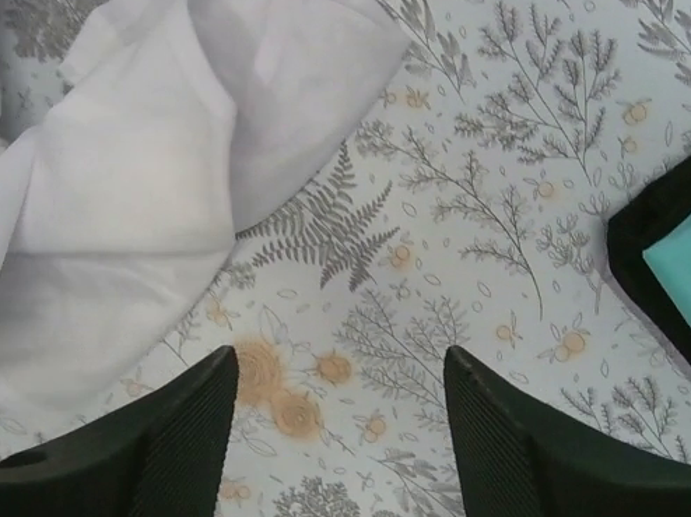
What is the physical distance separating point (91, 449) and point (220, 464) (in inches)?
2.17

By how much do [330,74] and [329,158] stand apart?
52 mm

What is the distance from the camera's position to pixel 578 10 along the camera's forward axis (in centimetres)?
33.2

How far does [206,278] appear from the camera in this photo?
35.0 cm

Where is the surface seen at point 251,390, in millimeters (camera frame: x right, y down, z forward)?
(-60, 85, 348)

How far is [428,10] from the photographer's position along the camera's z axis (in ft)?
1.11

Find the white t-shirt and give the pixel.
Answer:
(120,183)

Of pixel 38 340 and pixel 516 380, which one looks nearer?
pixel 516 380

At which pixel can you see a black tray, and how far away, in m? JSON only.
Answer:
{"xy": [652, 246], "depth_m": 0.273}

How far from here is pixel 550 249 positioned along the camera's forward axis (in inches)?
13.04

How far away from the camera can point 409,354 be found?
13.34 inches

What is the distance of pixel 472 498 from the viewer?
118mm

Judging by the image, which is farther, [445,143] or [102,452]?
[445,143]

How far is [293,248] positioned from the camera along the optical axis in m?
0.35

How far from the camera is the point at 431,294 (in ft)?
1.11

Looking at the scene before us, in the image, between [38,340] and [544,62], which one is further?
[38,340]

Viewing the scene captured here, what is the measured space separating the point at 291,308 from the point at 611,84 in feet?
0.77

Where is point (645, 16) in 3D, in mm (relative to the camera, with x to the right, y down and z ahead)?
(177, -143, 328)

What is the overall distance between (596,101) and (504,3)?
0.264 ft
